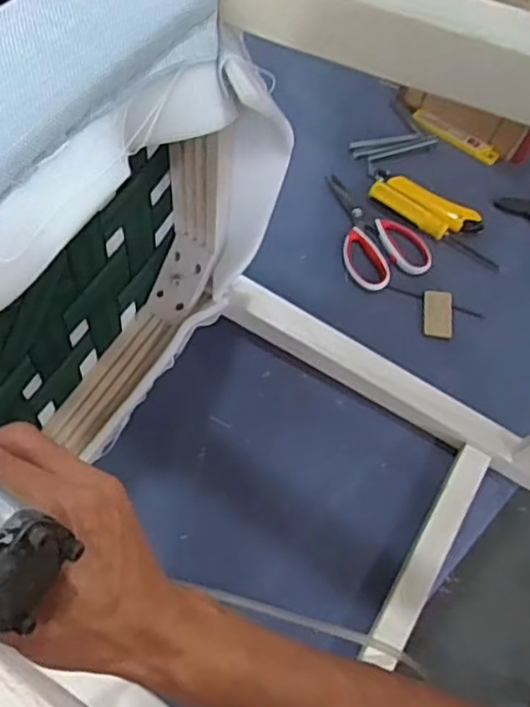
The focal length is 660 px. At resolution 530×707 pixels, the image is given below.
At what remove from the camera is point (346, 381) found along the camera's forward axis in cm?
76.8

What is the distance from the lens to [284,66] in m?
0.96

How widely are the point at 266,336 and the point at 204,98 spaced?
38.1cm

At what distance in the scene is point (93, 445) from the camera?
690mm

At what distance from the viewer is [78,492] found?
288mm

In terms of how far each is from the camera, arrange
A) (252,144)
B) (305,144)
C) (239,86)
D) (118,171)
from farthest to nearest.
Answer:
(305,144), (252,144), (239,86), (118,171)

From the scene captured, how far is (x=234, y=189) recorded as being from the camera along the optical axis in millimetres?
644

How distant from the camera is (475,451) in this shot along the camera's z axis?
0.74 metres

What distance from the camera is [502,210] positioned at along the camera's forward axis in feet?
2.98

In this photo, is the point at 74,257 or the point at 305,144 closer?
the point at 74,257

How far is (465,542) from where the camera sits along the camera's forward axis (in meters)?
0.71

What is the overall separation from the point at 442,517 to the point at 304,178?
480 mm

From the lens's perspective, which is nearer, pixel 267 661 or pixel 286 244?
pixel 267 661

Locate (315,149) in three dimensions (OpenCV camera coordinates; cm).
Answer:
(7.2, -29.3, 94.4)

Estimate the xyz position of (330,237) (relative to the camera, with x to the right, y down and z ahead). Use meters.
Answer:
(0.085, -0.153, 0.868)

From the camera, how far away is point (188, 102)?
0.42 meters

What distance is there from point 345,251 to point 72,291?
404mm

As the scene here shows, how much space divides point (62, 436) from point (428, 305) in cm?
46.4

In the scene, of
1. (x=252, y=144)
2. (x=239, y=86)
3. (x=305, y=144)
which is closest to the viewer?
(x=239, y=86)

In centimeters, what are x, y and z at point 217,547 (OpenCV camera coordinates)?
(-5.0, 20.3, 69.2)

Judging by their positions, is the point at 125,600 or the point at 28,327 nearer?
the point at 125,600

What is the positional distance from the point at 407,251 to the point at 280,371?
24.4 cm

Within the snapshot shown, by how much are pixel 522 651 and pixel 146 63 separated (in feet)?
4.62
